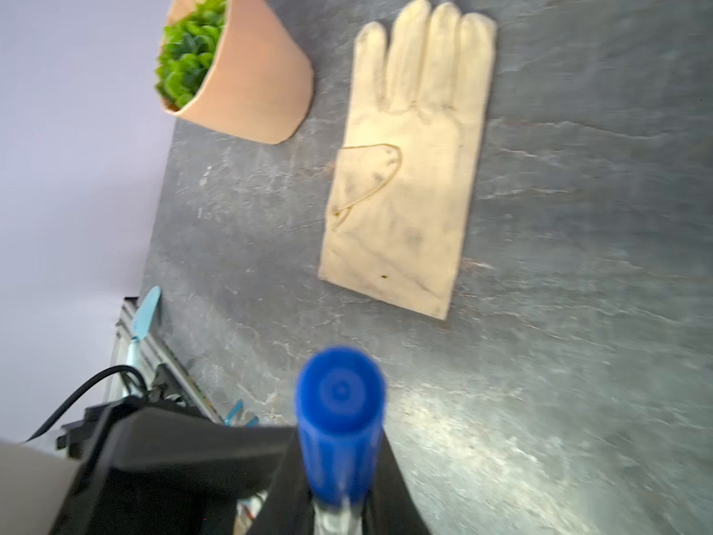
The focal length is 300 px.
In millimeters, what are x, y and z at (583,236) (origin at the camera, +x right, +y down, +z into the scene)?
(144, -19, 202)

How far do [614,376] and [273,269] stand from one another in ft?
1.025

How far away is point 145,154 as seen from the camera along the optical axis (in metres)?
0.548

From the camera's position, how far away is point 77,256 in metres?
0.528

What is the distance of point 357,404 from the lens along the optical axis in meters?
0.042

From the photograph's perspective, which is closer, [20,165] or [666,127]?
[666,127]

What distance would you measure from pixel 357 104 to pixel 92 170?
515 millimetres

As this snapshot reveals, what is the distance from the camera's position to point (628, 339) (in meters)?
0.189

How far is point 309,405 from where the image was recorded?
0.042 m

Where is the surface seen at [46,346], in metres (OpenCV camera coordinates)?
(-0.599, 0.143, 0.542)

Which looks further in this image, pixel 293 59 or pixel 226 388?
pixel 226 388

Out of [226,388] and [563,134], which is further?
[226,388]

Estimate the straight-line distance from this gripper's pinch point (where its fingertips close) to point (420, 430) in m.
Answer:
0.185

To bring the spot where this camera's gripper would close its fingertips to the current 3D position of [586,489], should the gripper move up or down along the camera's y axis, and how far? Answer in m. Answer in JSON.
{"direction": "down", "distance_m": 0.079}

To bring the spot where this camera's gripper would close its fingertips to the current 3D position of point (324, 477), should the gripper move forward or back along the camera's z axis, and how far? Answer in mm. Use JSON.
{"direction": "back", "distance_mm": 44}

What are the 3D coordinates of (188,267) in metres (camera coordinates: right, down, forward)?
(-0.278, -0.001, 0.477)

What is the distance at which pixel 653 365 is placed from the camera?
0.183 m

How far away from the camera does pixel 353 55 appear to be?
310 mm

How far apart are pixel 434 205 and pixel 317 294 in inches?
5.80

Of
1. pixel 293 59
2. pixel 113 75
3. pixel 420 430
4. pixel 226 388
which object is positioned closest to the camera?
pixel 420 430

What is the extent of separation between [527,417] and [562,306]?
0.241ft

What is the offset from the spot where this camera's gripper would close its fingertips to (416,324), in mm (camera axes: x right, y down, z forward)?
(58, -3, 163)

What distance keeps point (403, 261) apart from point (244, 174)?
269 millimetres

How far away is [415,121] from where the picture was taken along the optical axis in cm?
25.9

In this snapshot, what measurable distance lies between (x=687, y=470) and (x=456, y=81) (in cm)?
26.6

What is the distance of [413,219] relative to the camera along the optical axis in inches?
10.24

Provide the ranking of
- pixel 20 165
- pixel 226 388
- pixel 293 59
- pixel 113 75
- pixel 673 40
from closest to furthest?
pixel 673 40 < pixel 293 59 < pixel 226 388 < pixel 20 165 < pixel 113 75
